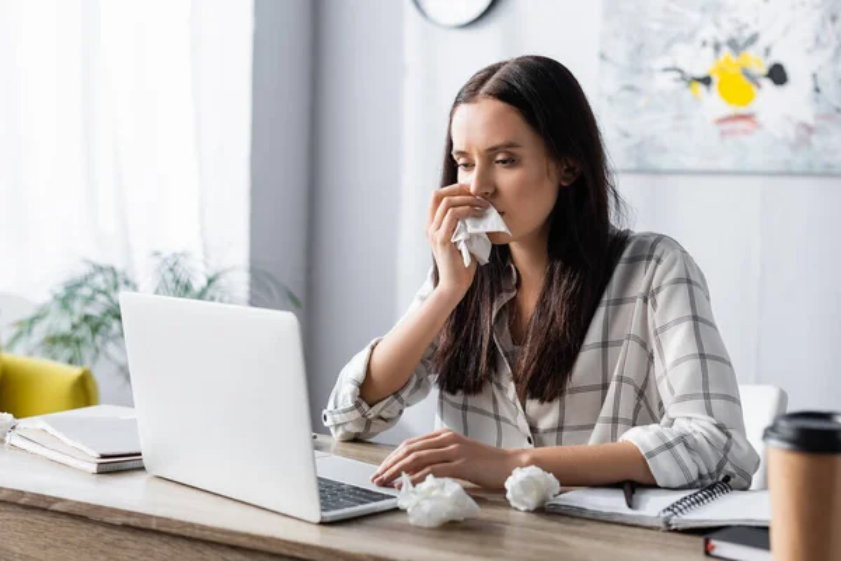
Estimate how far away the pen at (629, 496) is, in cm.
134.2
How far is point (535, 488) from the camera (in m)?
1.296
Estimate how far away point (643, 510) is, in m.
1.276
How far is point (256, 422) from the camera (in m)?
1.296
